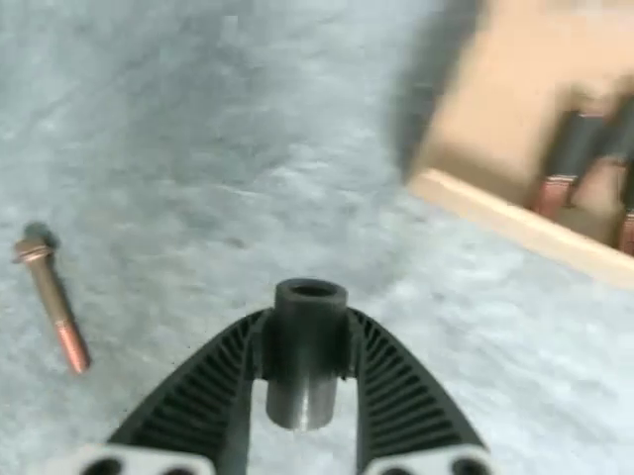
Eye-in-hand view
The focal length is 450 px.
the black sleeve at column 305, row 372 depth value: 11.3 cm.
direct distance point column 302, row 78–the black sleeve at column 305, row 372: 17.3 cm.
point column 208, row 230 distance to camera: 23.8 cm.
